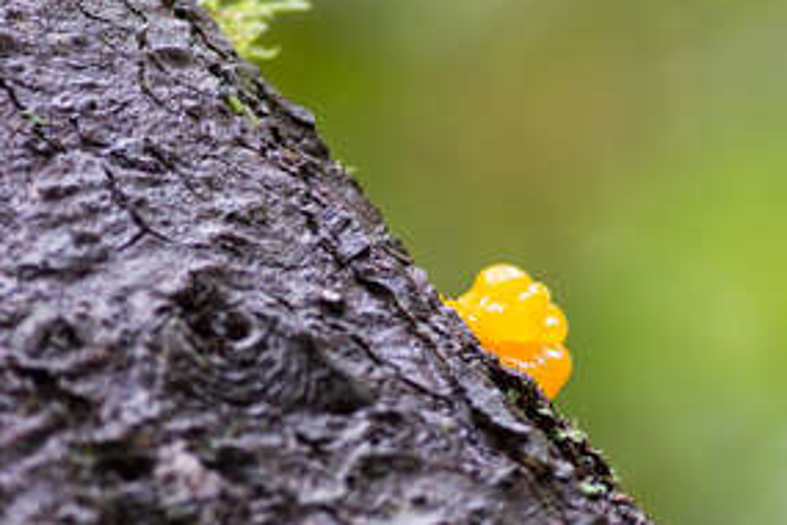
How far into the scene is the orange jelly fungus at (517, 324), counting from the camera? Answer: About 251 mm
